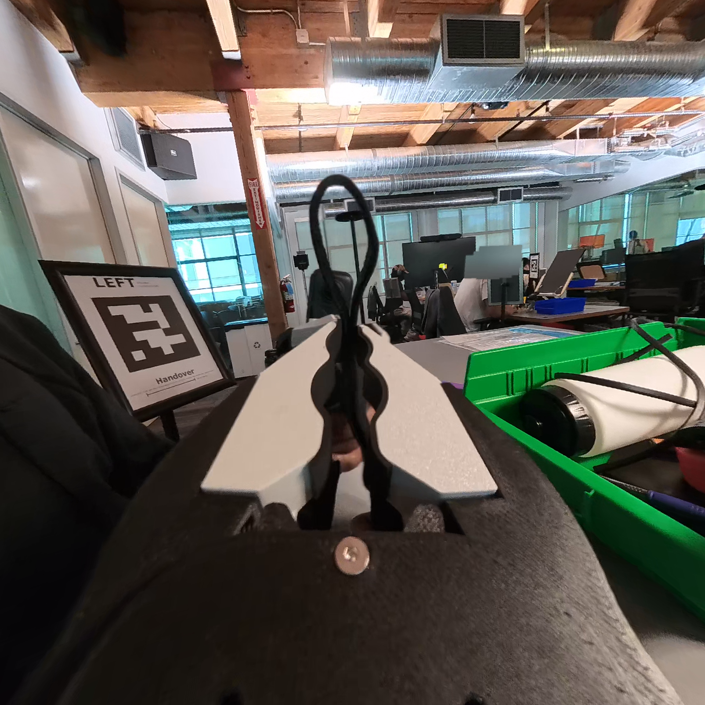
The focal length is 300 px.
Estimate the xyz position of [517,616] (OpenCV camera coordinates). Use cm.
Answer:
(2.5, 4.0, 4.5)

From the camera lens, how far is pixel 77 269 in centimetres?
52.5

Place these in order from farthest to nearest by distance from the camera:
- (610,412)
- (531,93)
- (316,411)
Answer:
(531,93) > (610,412) > (316,411)

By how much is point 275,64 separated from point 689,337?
11.672ft

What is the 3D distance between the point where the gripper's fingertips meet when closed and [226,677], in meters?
0.129

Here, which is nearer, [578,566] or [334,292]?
[578,566]

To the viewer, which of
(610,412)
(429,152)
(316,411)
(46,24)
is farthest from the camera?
(429,152)

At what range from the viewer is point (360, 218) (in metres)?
3.551

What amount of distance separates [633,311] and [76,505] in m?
4.579

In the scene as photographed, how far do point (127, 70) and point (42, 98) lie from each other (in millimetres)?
768

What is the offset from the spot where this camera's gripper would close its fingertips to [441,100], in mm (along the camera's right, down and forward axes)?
(790, -2219, 2464)

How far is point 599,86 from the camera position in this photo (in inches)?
104.65

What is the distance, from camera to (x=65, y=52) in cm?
226.1

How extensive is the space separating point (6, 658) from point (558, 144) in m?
6.659

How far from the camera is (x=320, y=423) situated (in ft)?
0.265

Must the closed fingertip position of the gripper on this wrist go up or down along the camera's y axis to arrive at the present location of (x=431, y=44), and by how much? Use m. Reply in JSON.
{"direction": "up", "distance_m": 2.304}

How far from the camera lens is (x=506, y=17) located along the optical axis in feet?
7.176

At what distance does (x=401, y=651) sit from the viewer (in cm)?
4.1

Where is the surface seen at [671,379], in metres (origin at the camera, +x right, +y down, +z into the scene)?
(0.285, 0.024, 0.265)

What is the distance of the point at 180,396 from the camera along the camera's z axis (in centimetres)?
58.3

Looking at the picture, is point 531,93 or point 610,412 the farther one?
point 531,93

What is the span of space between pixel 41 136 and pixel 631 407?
3444 mm

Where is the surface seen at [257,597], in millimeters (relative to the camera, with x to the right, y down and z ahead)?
(-15, 38, 46)

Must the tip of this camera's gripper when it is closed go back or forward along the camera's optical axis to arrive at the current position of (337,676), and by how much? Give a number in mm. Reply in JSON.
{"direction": "back", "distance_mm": 114}

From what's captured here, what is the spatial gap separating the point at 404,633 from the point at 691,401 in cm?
33.1

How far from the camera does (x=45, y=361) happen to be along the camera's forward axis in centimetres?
26.5

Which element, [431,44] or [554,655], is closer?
[554,655]
